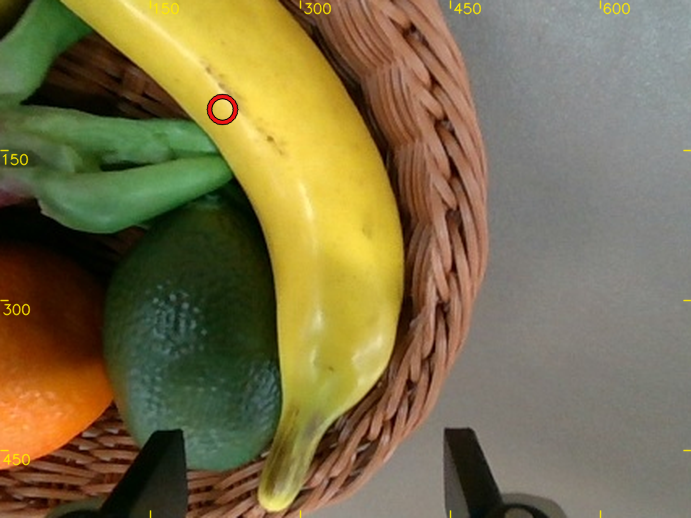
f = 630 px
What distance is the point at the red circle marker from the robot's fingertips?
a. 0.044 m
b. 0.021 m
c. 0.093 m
c. 0.093 m
